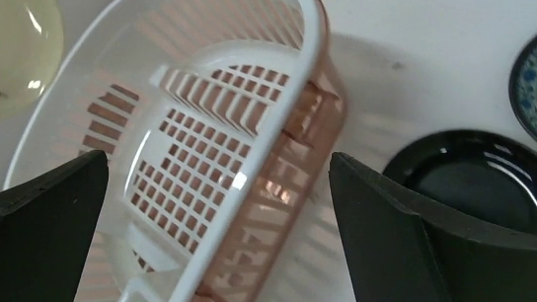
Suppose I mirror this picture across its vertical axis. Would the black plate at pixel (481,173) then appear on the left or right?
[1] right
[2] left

2

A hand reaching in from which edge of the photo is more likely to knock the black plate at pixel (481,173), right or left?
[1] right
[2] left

1

